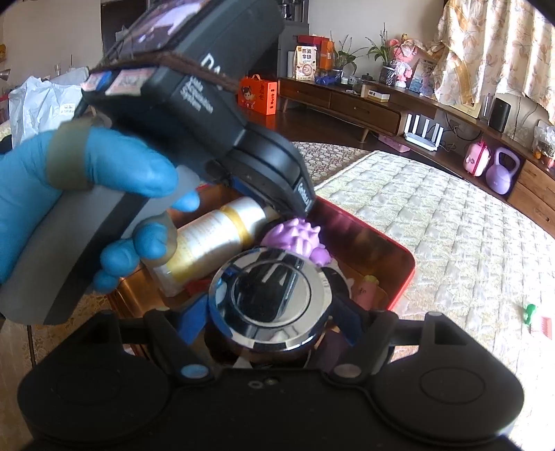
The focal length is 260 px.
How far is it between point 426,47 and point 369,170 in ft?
5.390

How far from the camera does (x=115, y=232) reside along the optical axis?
10.8 centimetres

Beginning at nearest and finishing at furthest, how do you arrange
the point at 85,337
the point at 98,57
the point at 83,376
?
the point at 83,376, the point at 85,337, the point at 98,57

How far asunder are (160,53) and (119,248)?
0.087 m

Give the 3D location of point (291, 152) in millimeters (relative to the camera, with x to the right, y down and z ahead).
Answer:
(8, -37, 109)

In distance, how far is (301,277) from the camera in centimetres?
12.7

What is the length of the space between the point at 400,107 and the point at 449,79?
42.6cm

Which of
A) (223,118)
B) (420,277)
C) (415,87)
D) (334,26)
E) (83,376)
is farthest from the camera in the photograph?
(334,26)

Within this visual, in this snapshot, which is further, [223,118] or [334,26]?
[334,26]

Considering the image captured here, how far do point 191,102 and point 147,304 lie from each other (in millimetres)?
178

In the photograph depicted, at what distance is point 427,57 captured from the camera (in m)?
1.199

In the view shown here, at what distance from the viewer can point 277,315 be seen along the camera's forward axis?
0.374ft

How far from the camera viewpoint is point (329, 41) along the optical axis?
1.689 metres

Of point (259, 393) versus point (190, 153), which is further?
point (190, 153)

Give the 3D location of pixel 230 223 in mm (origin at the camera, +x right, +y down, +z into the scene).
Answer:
(-35, -11, 213)

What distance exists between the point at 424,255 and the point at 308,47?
2.173 metres

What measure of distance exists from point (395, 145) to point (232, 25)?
1.926 metres

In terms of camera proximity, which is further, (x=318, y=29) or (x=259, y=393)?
(x=318, y=29)

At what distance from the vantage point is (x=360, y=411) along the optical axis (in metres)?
0.042

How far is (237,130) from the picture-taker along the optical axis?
0.328 feet

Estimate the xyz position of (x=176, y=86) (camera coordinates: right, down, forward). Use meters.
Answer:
(-0.031, -0.048, 0.069)

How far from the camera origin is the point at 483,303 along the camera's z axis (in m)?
0.203

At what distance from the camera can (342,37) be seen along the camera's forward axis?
1.630m
